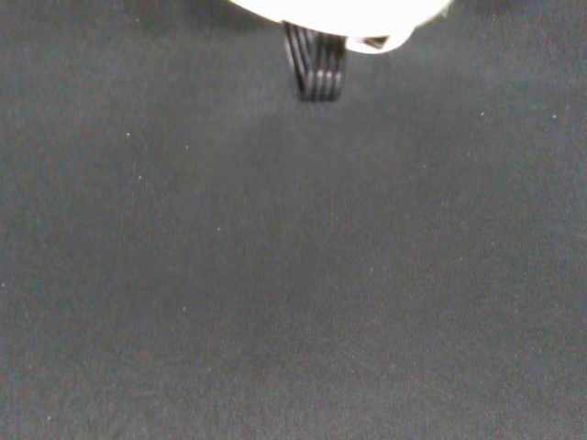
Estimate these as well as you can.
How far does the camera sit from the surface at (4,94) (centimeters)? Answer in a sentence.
The z-distance from the camera to the surface at (4,94) is 22.6 cm.

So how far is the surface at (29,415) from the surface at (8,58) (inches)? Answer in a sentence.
Measured point to point, the surface at (29,415) and the surface at (8,58) are 5.5 in apart.

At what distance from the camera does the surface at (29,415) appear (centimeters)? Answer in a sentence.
The distance from the camera to the surface at (29,415) is 20.6 cm.

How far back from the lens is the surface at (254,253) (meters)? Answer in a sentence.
In this image, the depth of the surface at (254,253) is roughly 0.218 m.

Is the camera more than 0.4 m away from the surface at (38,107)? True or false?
False.

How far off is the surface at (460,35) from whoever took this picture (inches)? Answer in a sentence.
The surface at (460,35) appears at a camera distance of 9.2 in.

